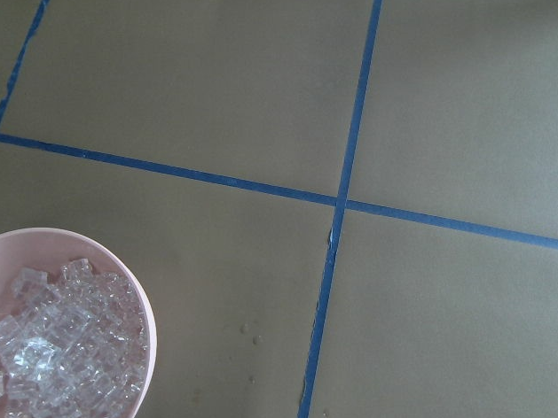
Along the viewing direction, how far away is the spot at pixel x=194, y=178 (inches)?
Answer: 17.8 inches.
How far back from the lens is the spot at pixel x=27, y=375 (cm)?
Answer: 35.3 centimeters.
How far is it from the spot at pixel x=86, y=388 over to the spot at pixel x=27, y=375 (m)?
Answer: 0.051 meters.
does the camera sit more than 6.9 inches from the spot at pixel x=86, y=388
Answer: Yes.
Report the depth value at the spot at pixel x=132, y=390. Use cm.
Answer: 35.8 centimeters.
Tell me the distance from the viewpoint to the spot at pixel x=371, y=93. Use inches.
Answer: 18.5 inches.
